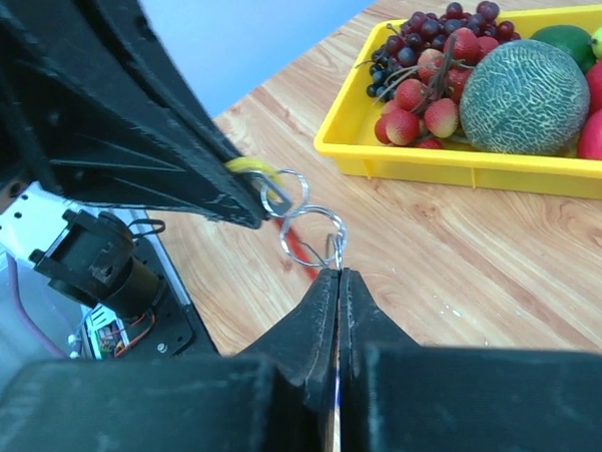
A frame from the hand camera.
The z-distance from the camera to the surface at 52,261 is 42 centimeters.
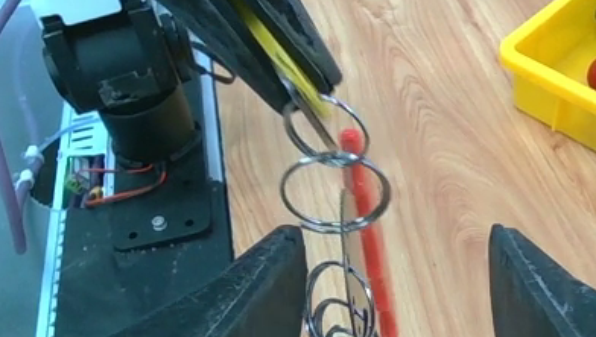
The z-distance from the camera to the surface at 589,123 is 46 centimeters.
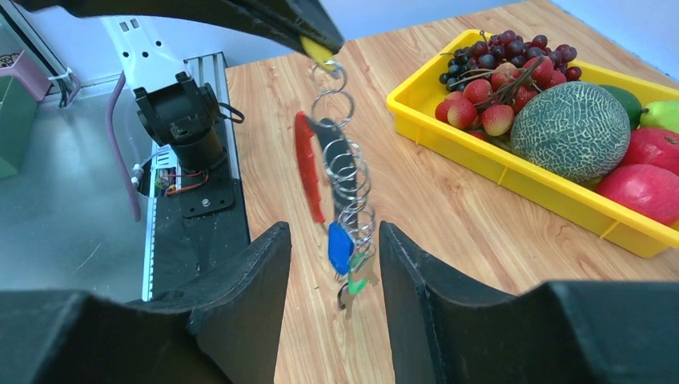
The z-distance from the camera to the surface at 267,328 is 10 centimeters.
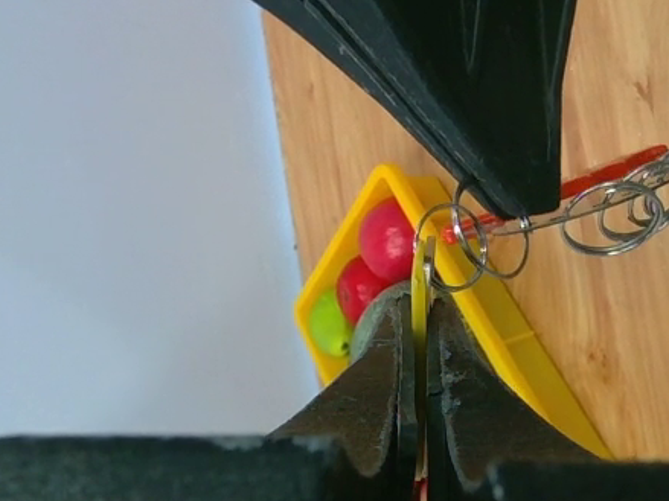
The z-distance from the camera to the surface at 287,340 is 85 centimeters.
